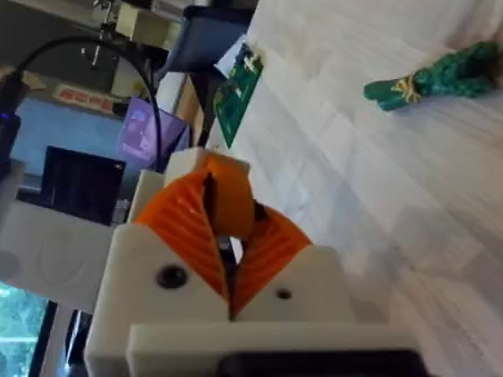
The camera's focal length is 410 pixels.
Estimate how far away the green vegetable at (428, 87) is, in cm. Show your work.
Real size ≈ 8.8 cm
Edges: (379, 106), (497, 62)
Apparent size = √((497 − 379)² + (106 − 62)²) = 126 px
Depth = focal length × real size ÷ apparent size = 410 × 8.8 ÷ 126 = 28.6 cm
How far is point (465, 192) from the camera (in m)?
0.256
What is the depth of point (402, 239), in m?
0.296
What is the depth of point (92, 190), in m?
1.975
